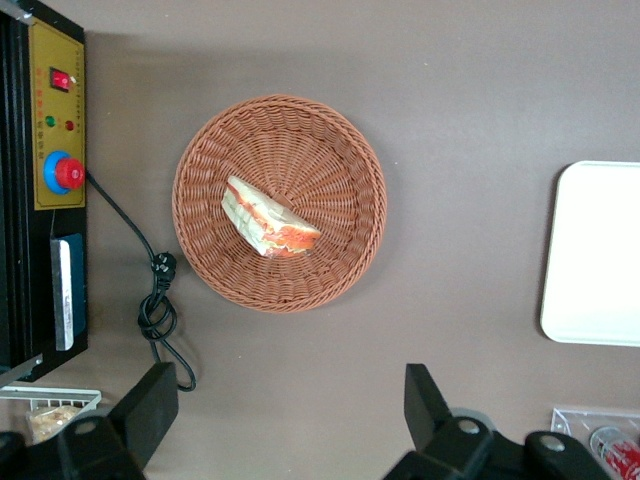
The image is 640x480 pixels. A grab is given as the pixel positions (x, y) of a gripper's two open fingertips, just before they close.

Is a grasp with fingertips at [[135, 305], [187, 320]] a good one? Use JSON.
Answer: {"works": true}

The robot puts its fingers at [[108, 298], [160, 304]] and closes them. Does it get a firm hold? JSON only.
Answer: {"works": false, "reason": "blocked"}

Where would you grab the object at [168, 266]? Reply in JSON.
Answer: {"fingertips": [[138, 295], [171, 302]]}

